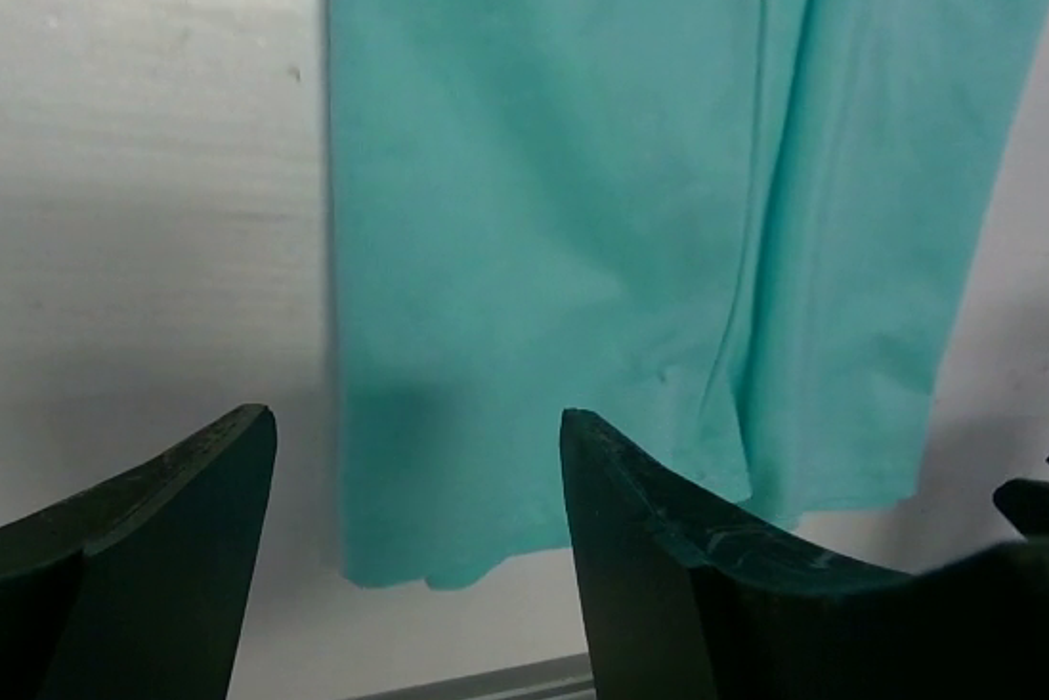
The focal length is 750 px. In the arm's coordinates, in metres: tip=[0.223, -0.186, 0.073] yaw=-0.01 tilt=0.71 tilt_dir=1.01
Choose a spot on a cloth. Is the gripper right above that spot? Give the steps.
Cloth: at (669, 129)
Where the gripper would land: (336, 349)
Offset right in the image ≈ 0.095 m
Offset up in the image ≈ 0.056 m
Image right, in the arm's axes = (cos(yaw), sin(yaw)) = (cos(-0.01), sin(-0.01)) = (1.000, -0.010)
Image up, in the arm's axes = (-sin(yaw), cos(yaw)) = (0.010, 1.000)
Move = offset right × image right + offset up × image up = 0.095 × (1.000, -0.010) + 0.056 × (0.010, 1.000) = (0.096, 0.055) m
Goal = tip + move = (0.223, -0.186) + (0.096, 0.055) = (0.319, -0.131) m
Distance to move = √(0.096² + 0.055²) = 0.111 m
Lined up (within 0.02 m)? 0.111 ≥ 0.02, so no
